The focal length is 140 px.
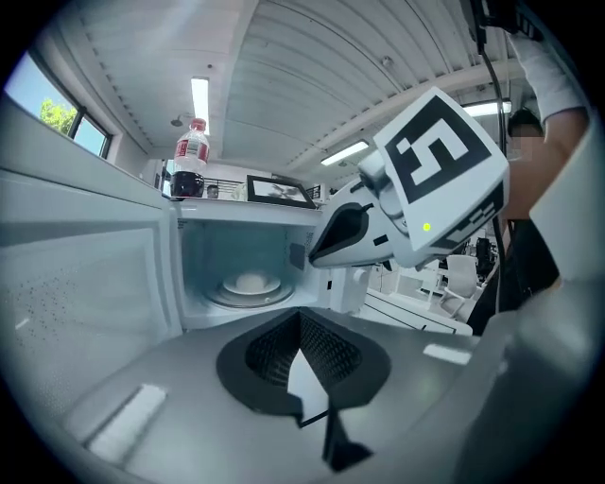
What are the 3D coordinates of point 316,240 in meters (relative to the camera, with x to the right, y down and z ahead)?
(0.018, 0.000, 0.175)

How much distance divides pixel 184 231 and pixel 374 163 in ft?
1.06

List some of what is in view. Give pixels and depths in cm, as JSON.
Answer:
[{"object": "plate", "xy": [255, 290], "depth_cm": 32.2}]

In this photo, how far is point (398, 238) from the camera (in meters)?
0.10

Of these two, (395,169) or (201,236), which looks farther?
(201,236)

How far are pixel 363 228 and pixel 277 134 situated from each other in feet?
9.58

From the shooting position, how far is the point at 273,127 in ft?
6.73

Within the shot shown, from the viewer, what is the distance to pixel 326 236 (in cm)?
16.9

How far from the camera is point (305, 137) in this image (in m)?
2.36

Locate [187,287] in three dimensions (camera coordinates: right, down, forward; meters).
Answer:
(-0.262, 0.110, 0.268)

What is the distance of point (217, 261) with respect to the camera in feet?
1.41

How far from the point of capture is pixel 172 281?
17.9 cm

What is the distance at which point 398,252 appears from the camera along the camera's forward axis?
0.10m

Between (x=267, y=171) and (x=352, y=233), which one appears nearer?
(x=352, y=233)

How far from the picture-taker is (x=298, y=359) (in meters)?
0.20

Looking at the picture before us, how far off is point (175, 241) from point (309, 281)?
30.3cm

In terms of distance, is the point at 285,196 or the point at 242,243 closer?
the point at 285,196

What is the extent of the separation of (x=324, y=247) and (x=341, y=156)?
2.84 meters
